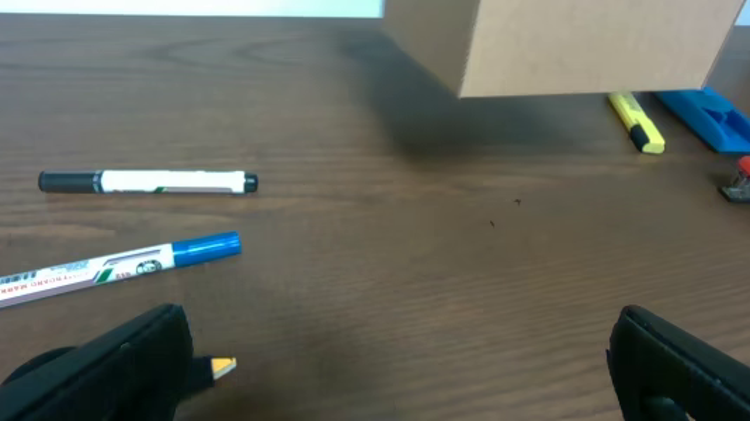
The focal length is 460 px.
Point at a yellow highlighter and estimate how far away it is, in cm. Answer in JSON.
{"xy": [648, 139], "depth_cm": 45.0}
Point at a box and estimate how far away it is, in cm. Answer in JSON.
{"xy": [544, 4], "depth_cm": 25.6}
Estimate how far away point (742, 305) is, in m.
0.320
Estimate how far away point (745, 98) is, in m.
0.599
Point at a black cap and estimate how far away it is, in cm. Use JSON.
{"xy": [54, 181], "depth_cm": 30.2}
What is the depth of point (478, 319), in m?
0.281
